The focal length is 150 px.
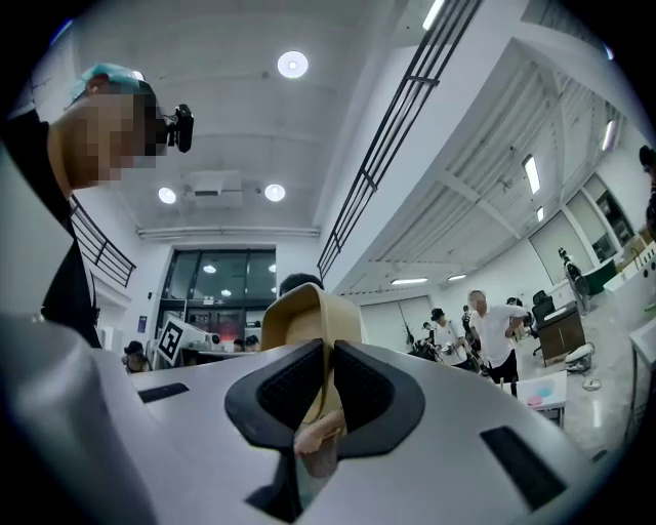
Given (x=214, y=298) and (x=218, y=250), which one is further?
(x=218, y=250)

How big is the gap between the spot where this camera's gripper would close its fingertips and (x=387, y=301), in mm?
5209

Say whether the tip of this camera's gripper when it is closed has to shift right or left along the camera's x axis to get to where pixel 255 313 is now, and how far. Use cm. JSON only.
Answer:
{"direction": "left", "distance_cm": 195.6}

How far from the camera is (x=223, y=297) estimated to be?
11.918ft

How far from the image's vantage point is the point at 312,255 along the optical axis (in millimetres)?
4807

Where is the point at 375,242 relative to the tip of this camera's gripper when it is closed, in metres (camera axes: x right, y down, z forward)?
(0.574, -0.332, 1.806)

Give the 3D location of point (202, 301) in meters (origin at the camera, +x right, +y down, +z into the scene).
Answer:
(-3.425, 1.000, 3.363)

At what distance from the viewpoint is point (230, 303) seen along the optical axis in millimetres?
3574

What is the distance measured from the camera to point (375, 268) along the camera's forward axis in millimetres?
3126

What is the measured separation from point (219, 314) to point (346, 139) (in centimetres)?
512.0

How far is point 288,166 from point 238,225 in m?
2.320

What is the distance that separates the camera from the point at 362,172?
2.263 meters

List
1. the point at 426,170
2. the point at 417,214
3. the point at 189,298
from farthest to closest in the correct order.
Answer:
the point at 189,298, the point at 417,214, the point at 426,170

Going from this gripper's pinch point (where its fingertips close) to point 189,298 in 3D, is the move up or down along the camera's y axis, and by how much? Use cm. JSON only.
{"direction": "down", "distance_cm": 88.5}

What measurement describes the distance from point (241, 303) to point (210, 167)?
11.591 feet

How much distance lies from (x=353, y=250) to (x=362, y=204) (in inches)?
30.69

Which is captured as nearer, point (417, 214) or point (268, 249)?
point (417, 214)

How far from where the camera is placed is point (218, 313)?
11.125 feet

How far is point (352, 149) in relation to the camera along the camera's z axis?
2811 mm

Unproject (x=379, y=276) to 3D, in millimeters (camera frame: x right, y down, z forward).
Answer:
(1157, 283, 3575)

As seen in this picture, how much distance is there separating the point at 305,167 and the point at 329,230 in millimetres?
1725

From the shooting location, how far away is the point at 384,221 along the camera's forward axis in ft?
5.433

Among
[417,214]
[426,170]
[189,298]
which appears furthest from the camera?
[189,298]

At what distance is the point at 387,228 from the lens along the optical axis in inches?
67.10

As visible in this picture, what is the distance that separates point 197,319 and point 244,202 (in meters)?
3.432

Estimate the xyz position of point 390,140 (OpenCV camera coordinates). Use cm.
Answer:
(76.4, -160.3, 162.1)

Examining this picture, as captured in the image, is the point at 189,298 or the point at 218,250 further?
the point at 218,250
